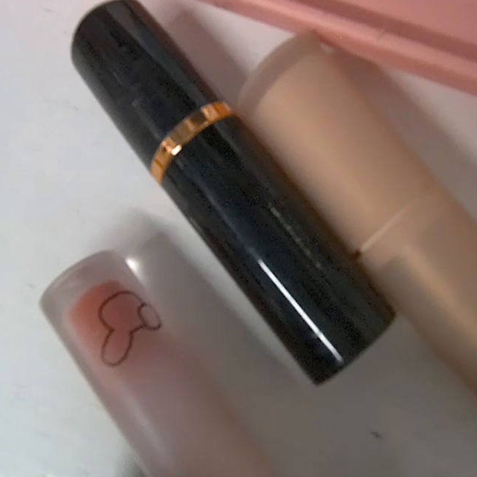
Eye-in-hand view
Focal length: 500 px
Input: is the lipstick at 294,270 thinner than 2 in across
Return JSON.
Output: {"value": true}
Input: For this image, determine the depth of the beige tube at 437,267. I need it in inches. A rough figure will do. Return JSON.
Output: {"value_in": 3}
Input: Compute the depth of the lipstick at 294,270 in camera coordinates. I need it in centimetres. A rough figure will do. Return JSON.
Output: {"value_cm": 9}
